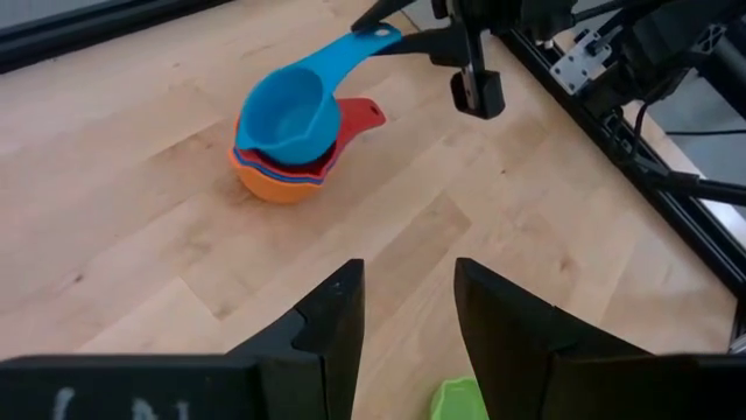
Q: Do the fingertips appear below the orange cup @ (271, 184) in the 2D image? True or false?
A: True
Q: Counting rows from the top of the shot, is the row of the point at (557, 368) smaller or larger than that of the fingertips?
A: Larger
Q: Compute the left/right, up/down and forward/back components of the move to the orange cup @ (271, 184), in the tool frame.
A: Left: 9.2cm, down: 2.3cm and forward: 18.5cm
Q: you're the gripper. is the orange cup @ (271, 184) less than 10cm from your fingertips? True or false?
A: False
